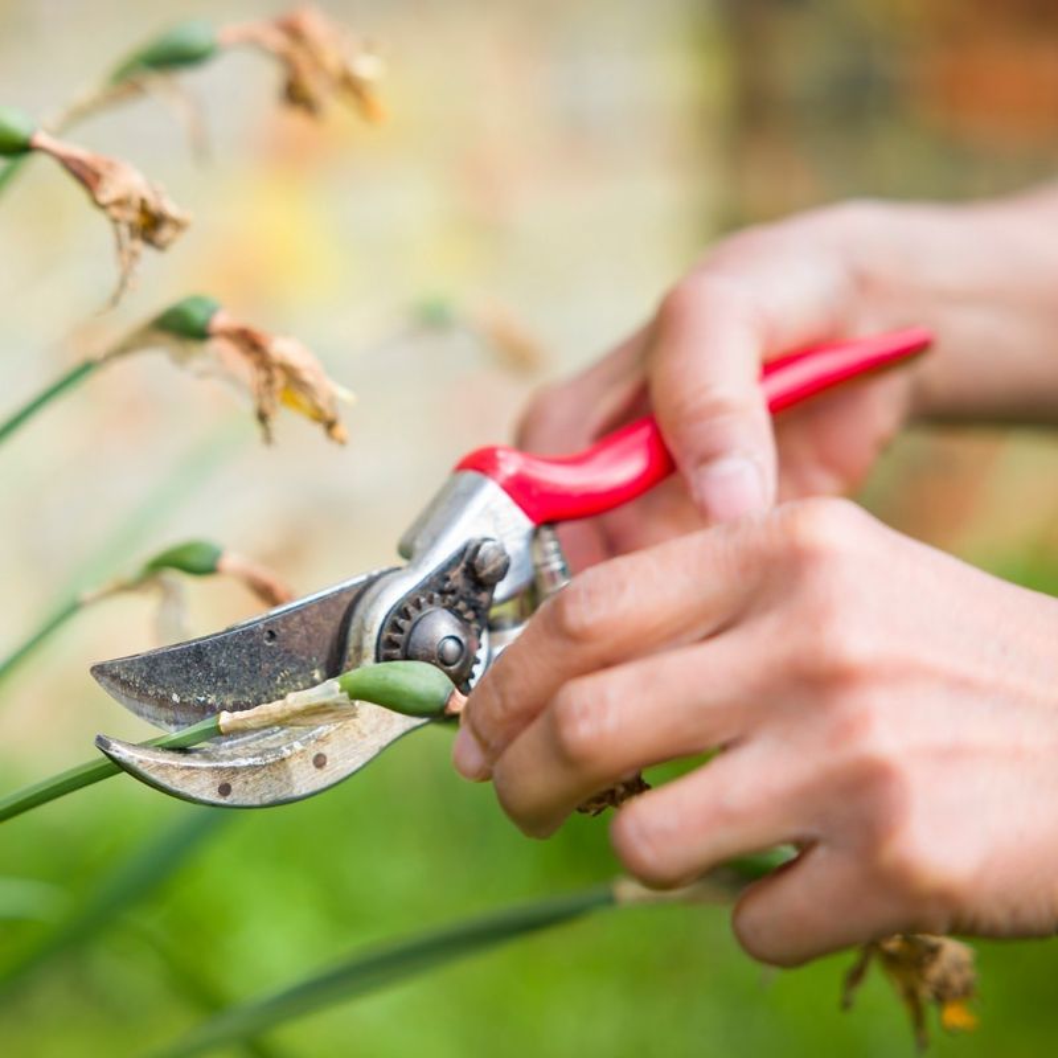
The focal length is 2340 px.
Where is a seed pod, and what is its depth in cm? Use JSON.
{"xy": [402, 688], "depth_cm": 43.0}
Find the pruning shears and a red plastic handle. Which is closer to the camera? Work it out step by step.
Pruning shears: pixel (415, 601), depth ≈ 50.0 cm
Red plastic handle: pixel (647, 447), depth ≈ 56.8 cm
Comparison: 50.0 < 56.8
Closer to the camera: pruning shears
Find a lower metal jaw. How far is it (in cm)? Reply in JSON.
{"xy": [265, 761], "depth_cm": 45.5}
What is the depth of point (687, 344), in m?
0.58
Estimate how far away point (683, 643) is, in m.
0.45
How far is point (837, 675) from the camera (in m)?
0.43
